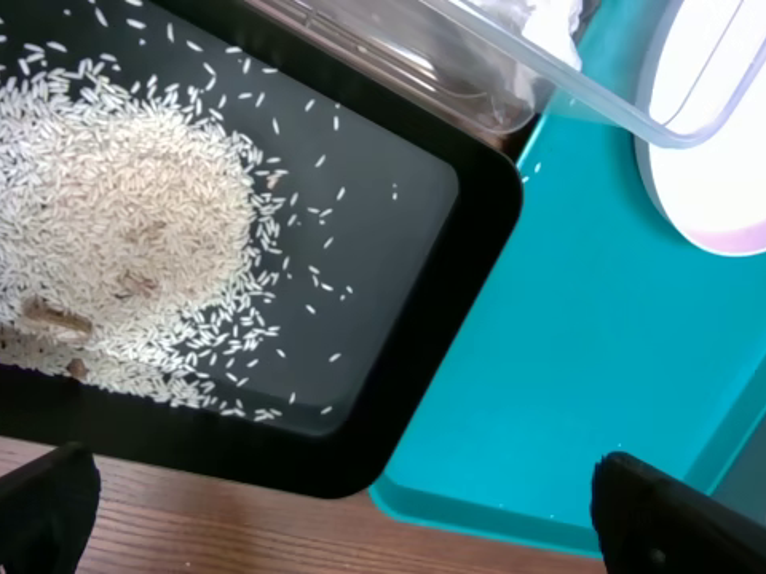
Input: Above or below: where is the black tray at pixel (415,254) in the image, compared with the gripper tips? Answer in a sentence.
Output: The black tray at pixel (415,254) appears above the gripper tips in the image.
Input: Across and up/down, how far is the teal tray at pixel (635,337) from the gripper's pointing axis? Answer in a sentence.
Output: To line the gripper up with the teal tray at pixel (635,337) in its own frame, it should move 19.1 cm to the right and 10.8 cm down.
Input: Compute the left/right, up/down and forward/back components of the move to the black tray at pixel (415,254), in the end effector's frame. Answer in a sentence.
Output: The fingertips will meet the black tray at pixel (415,254) after a gripper-frame move of 3.6 cm to the right, 3.2 cm down and 18.3 cm forward.
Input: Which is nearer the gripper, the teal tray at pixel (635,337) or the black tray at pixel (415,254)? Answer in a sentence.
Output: Measured against the black tray at pixel (415,254) and the teal tray at pixel (635,337), the gripper tips sit closer to the black tray.
